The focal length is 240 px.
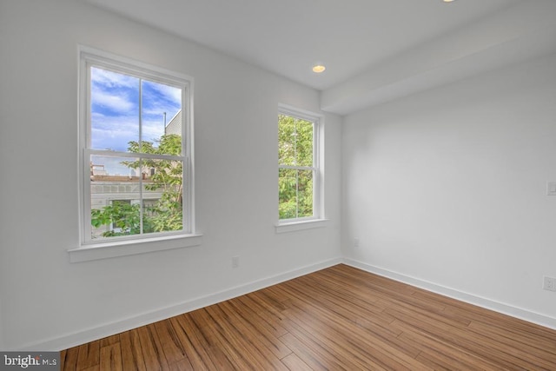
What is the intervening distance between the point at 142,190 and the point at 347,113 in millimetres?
3059

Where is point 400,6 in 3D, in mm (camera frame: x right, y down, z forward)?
(985, -1434, 1898)

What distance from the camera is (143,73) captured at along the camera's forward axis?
87.4 inches

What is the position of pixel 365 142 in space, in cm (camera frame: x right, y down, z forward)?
(131, -65, 356)

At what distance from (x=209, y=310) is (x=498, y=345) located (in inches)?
97.4

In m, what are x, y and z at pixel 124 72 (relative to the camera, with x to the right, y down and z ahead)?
(-1.38, -1.02, 2.13)

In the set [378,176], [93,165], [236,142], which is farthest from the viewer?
[378,176]

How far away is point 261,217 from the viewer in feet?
9.55

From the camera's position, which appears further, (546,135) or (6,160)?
(546,135)

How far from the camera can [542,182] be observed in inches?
85.1

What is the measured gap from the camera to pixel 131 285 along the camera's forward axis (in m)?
2.06

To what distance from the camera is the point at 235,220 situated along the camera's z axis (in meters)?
2.69

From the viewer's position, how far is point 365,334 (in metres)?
2.00

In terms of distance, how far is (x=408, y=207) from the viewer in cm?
309

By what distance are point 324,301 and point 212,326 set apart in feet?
3.89

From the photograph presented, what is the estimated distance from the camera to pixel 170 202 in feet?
7.75

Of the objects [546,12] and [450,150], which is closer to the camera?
[546,12]

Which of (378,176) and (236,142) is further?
(378,176)

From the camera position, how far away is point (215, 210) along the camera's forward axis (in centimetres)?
253

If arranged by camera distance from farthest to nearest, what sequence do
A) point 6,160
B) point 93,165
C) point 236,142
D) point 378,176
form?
point 378,176 > point 236,142 > point 93,165 > point 6,160

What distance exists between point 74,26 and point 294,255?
319cm

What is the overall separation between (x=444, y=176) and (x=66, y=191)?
3683 millimetres

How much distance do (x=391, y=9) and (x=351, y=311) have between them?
2737mm
